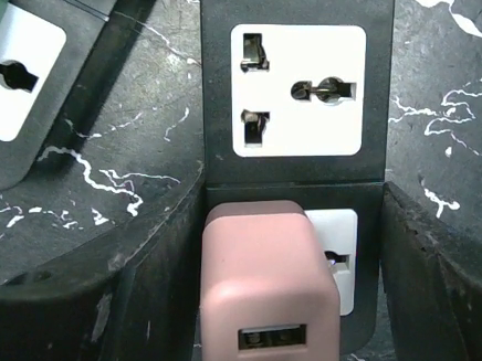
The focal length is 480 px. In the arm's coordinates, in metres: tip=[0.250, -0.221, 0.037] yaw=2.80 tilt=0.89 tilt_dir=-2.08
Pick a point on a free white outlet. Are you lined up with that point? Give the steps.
Free white outlet: at (284, 55)
Going straight down, the gripper lands at: (293, 189)
Error right in the image ≈ -0.008 m
Error up in the image ≈ 0.037 m
Image right, in the arm's axes = (cos(yaw), sin(yaw)) = (cos(2.80), sin(2.80)) = (-0.942, 0.335)
Image up, in the arm's axes = (-sin(yaw), cos(yaw)) = (-0.335, -0.942)
Move = error right · image right + error up · image up = -0.008 · (-0.942, 0.335) + 0.037 · (-0.335, -0.942) = (-0.005, -0.038) m
Target = tip + move = (0.250, -0.221) + (-0.005, -0.038) = (0.245, -0.259) m
Distance to move = √((-0.005)² + (-0.038)²) = 0.038 m
Lined up (within 0.02 m)? 0.038 ≥ 0.02, so no
